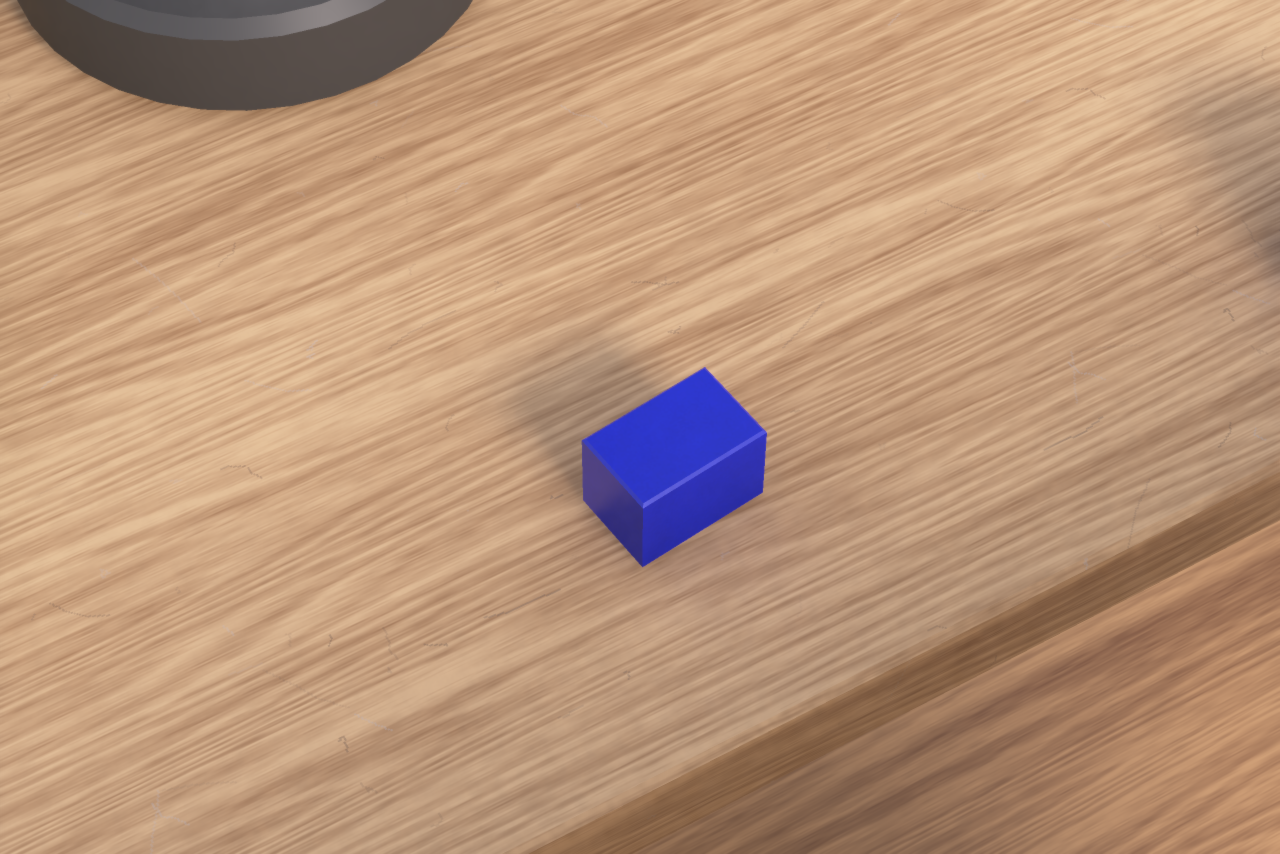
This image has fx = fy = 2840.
how about the block at pixel (x=673, y=466), is it farther than 150 cm from the camera no
Estimate how far the block at pixel (x=673, y=466) lies from the surface at (x=685, y=495) in the physical scene. I need it in cm. Just the number. 0.8
How far does the camera sit from the surface at (x=257, y=51)? I need it in cm. Just the number. 74.3
From where this photo was taken, how far away is the surface at (x=752, y=837)? I need it in cm. Just the number. 139.8
